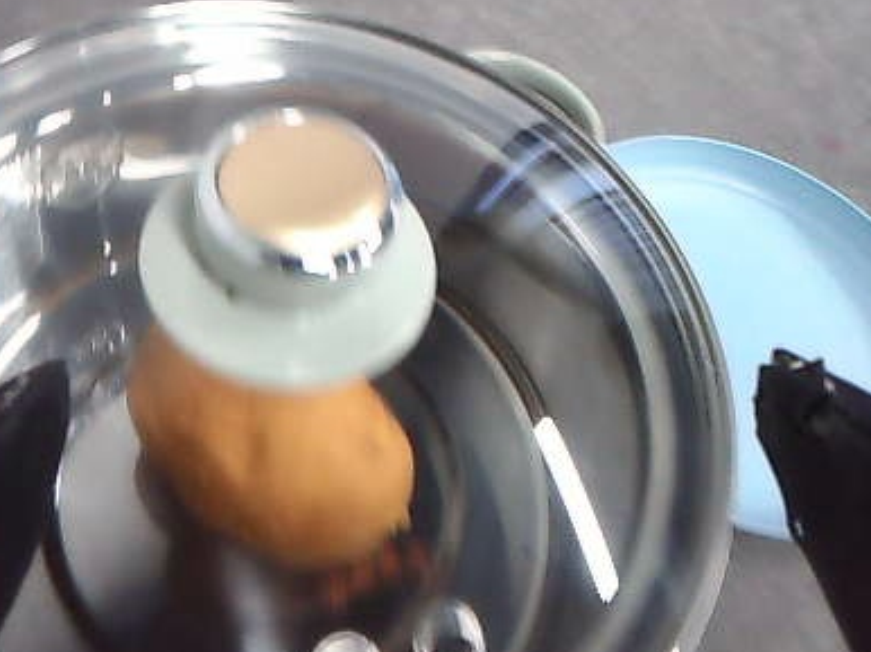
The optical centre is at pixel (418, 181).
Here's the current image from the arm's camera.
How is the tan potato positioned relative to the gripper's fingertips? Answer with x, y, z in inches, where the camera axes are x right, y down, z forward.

-1.3, 2.2, 6.0

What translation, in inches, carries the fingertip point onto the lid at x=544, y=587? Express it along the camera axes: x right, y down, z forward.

1.4, 3.6, 6.6

